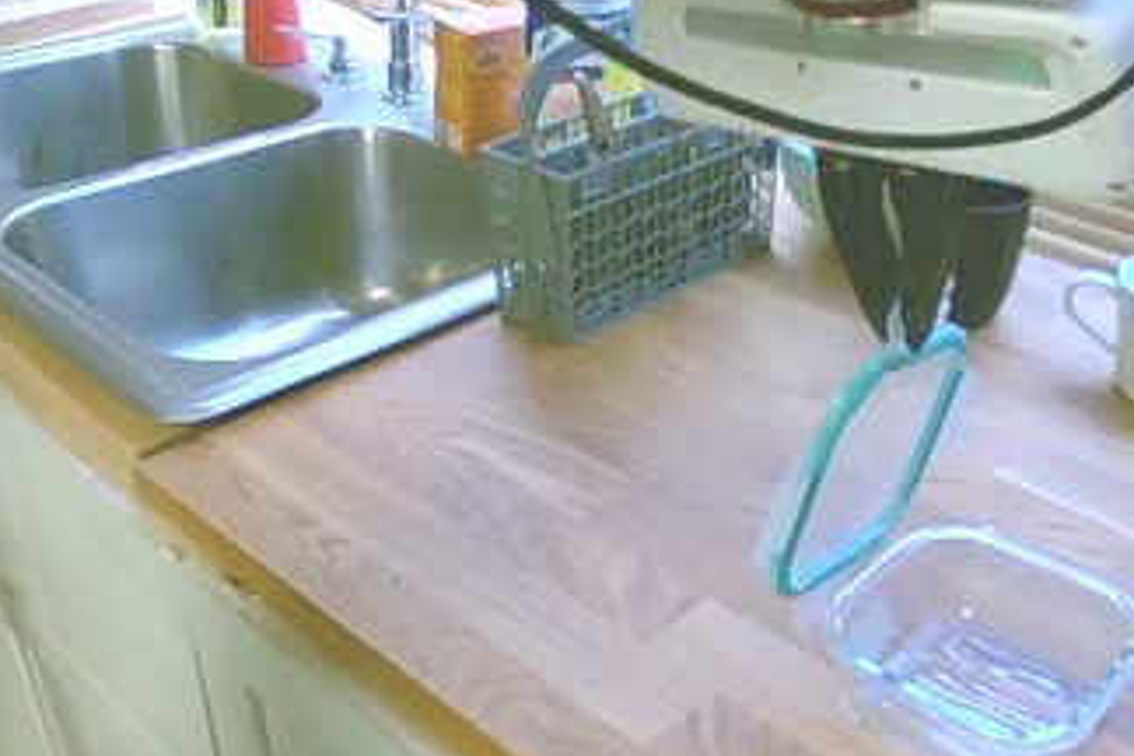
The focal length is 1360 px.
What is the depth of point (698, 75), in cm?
51.8
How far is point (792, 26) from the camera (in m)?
0.481
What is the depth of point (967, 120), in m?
0.463
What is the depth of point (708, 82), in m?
0.518
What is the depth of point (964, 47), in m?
0.448
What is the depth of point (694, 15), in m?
0.504
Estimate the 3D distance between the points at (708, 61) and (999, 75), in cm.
11.6
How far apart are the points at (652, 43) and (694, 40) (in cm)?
2.0
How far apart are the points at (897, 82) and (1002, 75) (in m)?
0.039
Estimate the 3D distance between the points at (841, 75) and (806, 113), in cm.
2.5
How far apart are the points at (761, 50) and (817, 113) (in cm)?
3.0
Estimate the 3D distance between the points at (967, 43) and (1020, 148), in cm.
4.0
